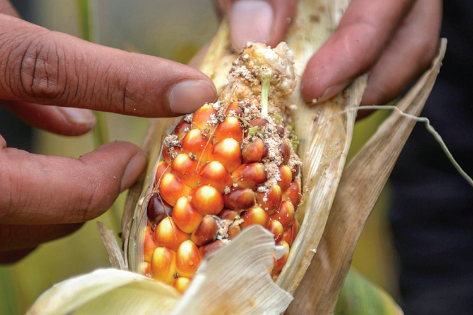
Distance, the orange corn kernel seen at x=187, y=259 to the corn cob seen at x=226, y=170?
1: 2.9 cm
2: 5.2 cm
Answer: 1
How far from the camera would you say the red corn kernel seen at x=186, y=215 is?
1: 14.0 cm
2: 7.1 cm
3: 27.8 cm
4: 55.3 cm
Answer: 1
Depth of the orange corn kernel seen at x=187, y=259 from the viewer?
1: 13.7 cm
2: 3.2 cm
3: 6.6 cm
Answer: 1
What's the distance from my viewpoint to the surface at x=256, y=177?
1: 115.0 cm
2: 28.9 cm
3: 57.6 cm
4: 14.5 cm
Answer: 4
What distance separates the corn cob from the camera?
1: 24.7 cm
2: 14.5 cm
Answer: 2
